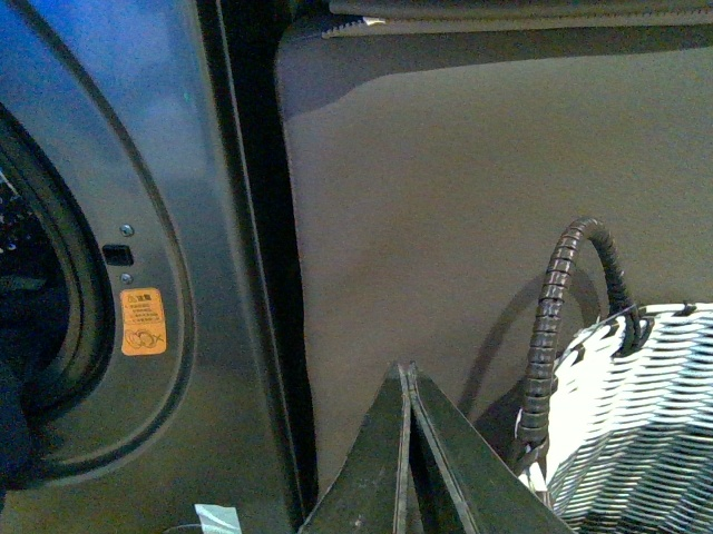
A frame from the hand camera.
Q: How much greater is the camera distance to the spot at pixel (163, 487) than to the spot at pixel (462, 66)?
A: 187 millimetres.
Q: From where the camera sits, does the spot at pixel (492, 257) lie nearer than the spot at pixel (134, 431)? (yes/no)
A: Yes.
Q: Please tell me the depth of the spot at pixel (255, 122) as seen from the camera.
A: 280 millimetres.
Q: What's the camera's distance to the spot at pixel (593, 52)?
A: 238 millimetres.
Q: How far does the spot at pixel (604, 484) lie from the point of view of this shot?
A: 423 millimetres.
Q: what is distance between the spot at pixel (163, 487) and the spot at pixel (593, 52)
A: 499 millimetres.
